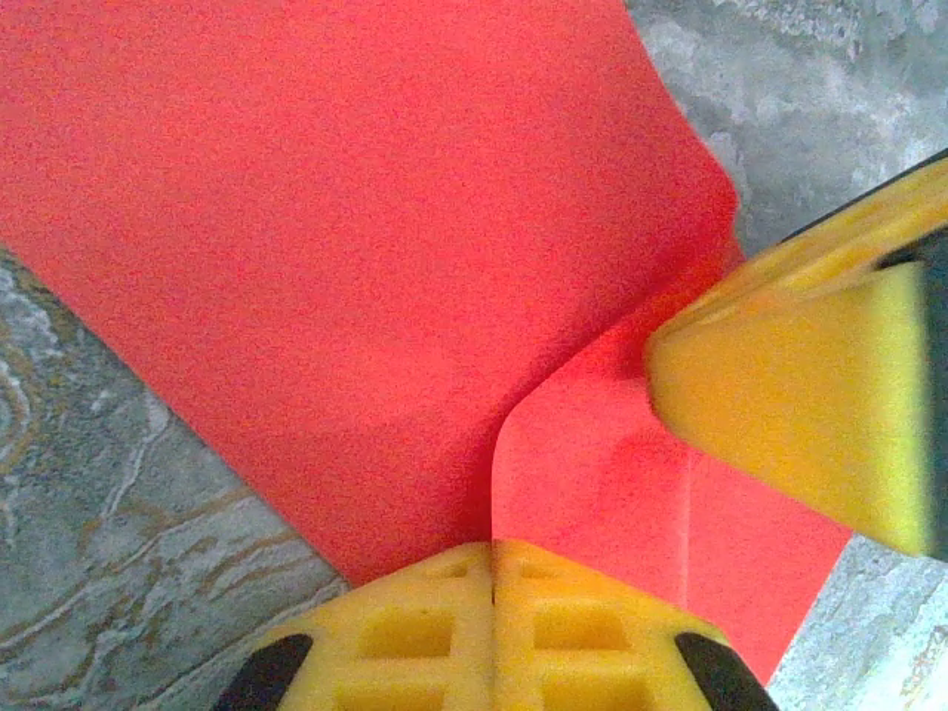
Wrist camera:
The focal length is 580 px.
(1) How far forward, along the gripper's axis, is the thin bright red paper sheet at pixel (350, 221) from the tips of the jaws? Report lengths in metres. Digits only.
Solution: 0.012
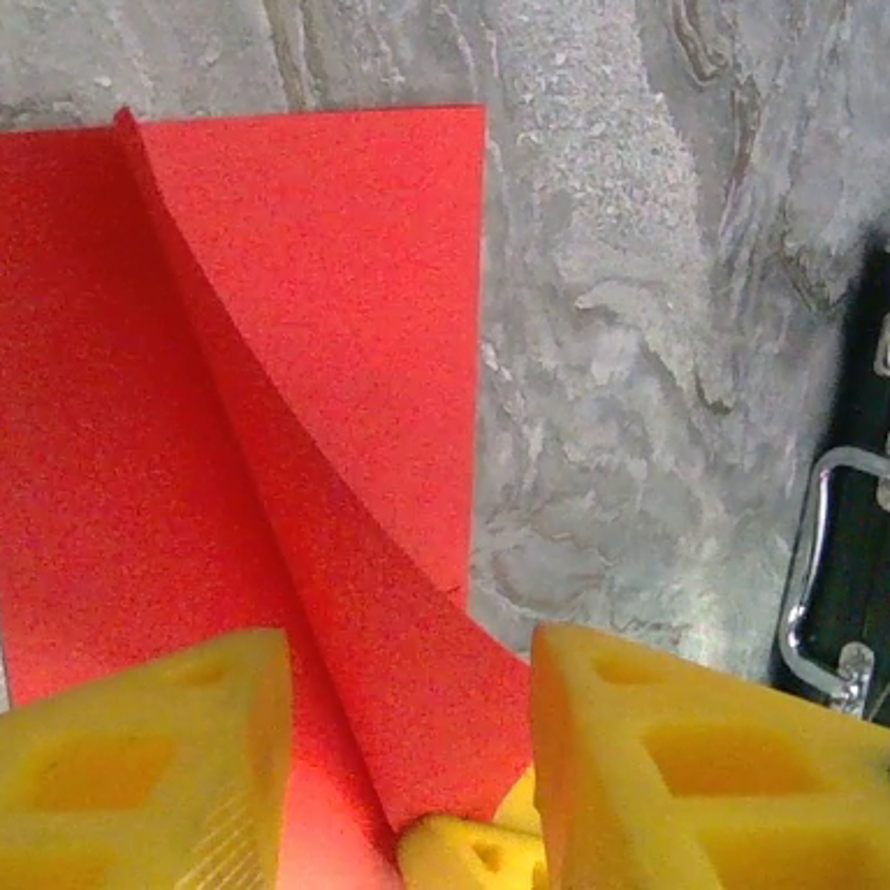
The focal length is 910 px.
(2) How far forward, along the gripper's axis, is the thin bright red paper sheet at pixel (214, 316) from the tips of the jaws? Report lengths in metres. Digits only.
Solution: 0.038
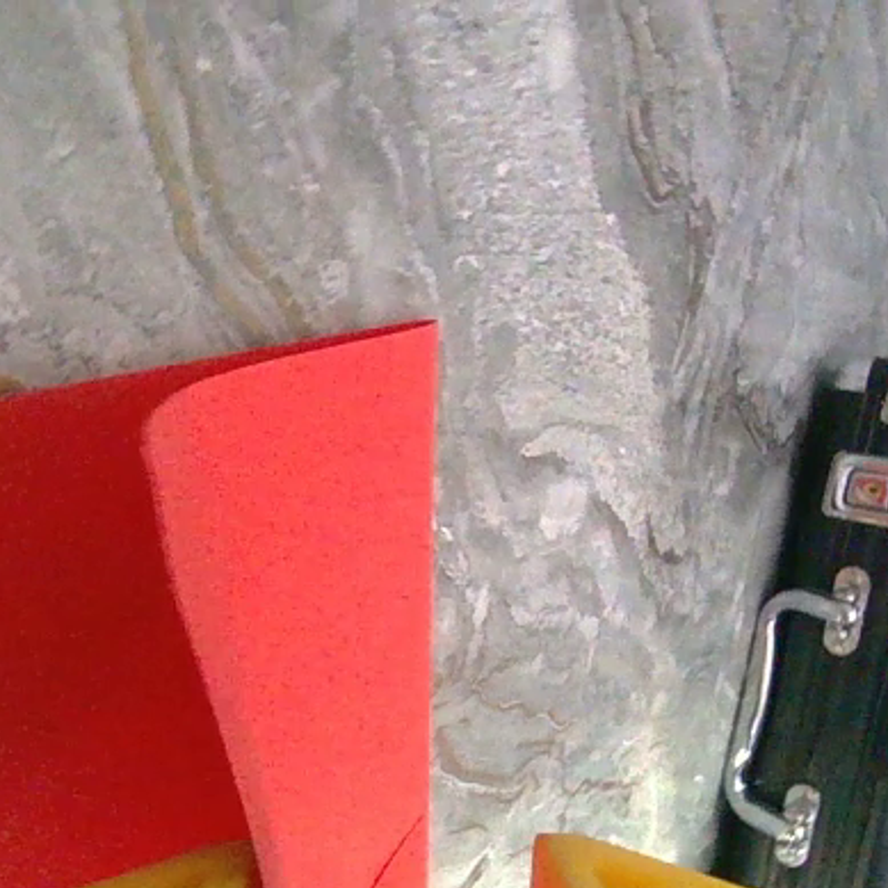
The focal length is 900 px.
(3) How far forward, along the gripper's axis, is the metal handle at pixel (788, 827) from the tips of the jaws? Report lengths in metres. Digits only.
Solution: 0.222
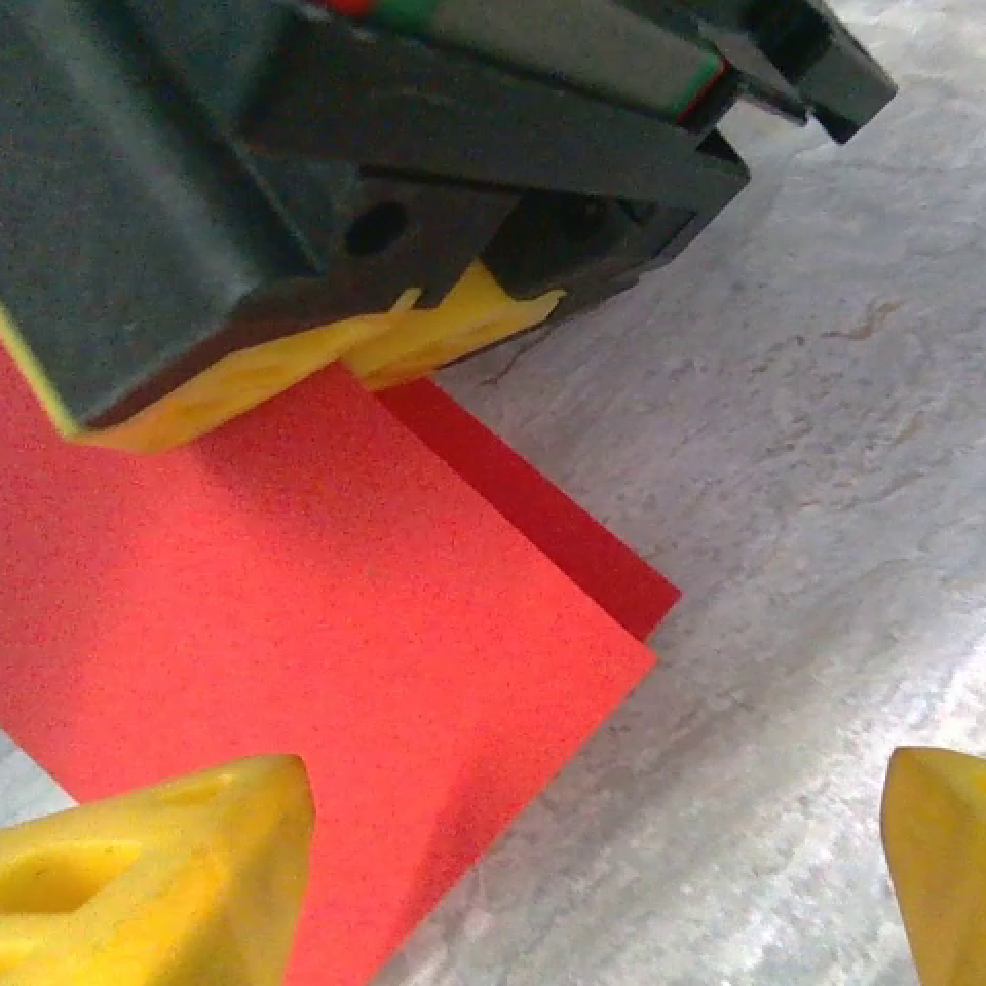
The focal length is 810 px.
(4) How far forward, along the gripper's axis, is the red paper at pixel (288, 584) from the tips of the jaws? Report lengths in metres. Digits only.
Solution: 0.033
